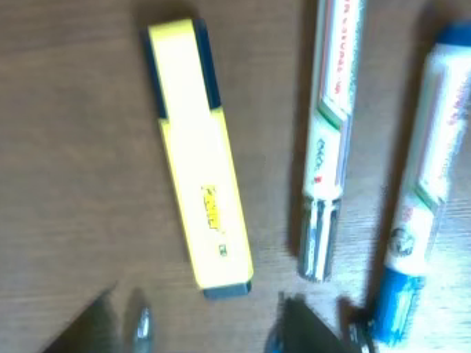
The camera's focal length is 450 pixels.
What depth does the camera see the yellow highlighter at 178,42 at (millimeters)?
Roughly 160 millimeters
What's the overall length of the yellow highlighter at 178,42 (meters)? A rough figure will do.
Roughly 0.11 meters
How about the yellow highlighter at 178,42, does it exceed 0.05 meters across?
No
